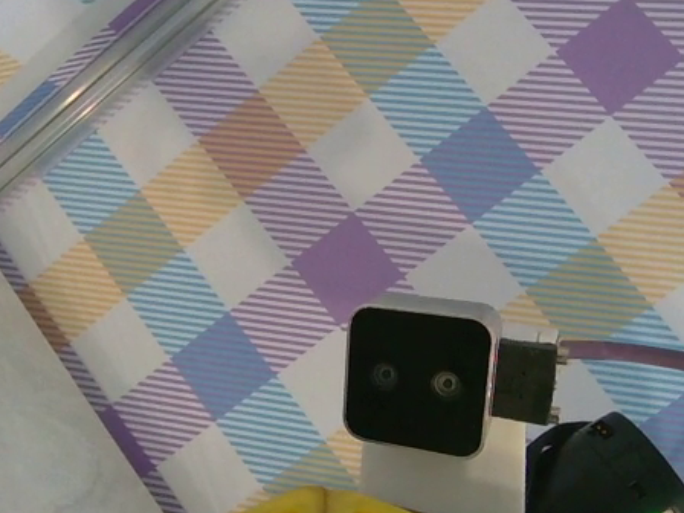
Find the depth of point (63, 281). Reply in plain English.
Looks like 692 mm.

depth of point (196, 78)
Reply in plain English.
It's 691 mm away.

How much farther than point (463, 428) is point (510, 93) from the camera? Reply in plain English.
485 mm more distance.

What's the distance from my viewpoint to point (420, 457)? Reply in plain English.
175 mm, roughly.

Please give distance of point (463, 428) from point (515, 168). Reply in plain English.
My estimate is 519 mm.

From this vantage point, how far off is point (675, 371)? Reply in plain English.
I'd say 601 mm.

